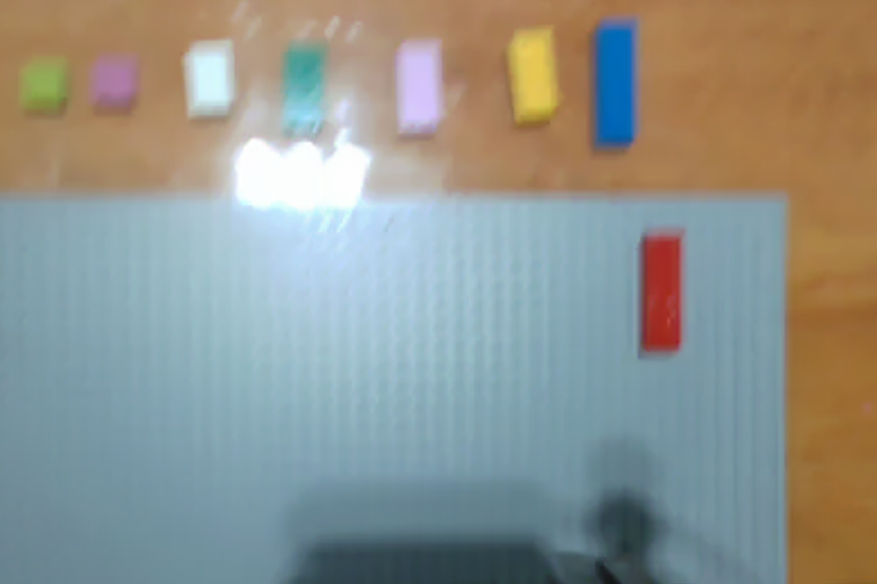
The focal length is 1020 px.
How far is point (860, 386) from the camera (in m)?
0.441
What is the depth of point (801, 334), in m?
0.439
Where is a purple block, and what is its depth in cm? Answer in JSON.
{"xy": [118, 68], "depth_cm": 40.5}
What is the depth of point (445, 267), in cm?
42.3
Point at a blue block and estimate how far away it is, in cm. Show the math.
Location: (618, 28)
Opposite edges: (616, 19), (616, 147)
Size in the image = 147 - 19 = 128 px
Actual size: about 5.2 cm
Depth = focal length * actual size / size in the image = 1020 * 5.2 / 128 = 41.4 cm
